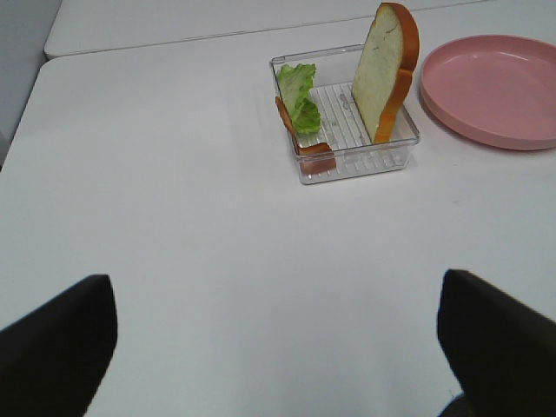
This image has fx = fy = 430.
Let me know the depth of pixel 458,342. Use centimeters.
Approximately 11.1 centimeters
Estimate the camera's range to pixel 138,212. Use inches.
Approximately 18.3 inches
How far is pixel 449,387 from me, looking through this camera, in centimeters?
Approximately 33.4 centimeters
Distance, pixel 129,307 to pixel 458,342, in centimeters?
Approximately 34.1 centimeters
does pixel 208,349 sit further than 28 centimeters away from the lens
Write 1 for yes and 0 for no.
1
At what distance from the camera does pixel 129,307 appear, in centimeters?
Approximately 39.2 centimeters
